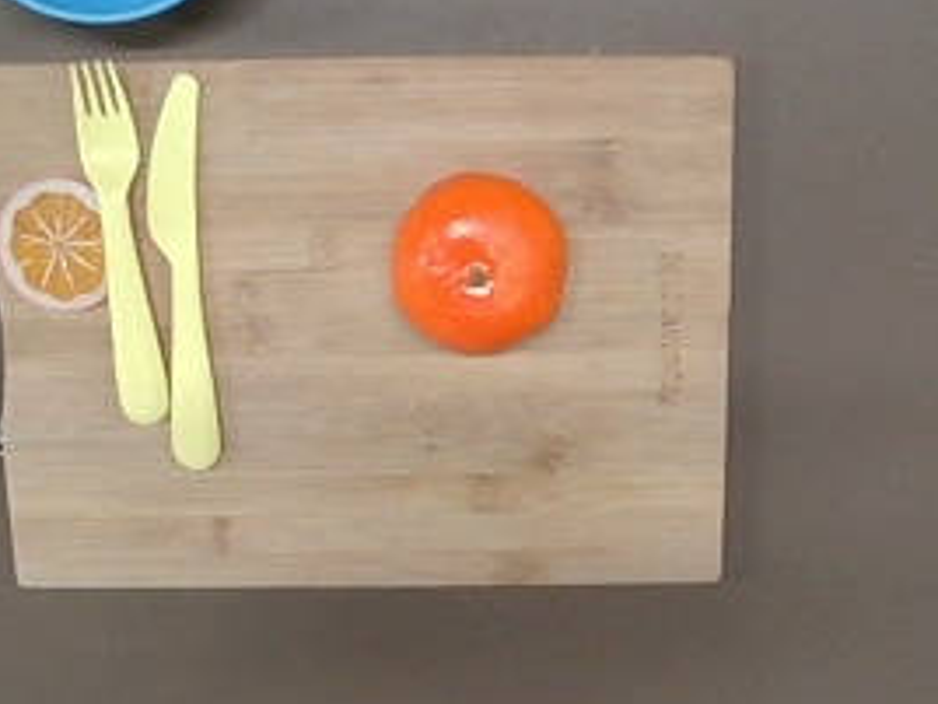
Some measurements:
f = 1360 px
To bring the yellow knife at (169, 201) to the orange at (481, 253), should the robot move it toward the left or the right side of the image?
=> Right
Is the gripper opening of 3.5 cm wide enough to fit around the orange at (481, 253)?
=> Nope
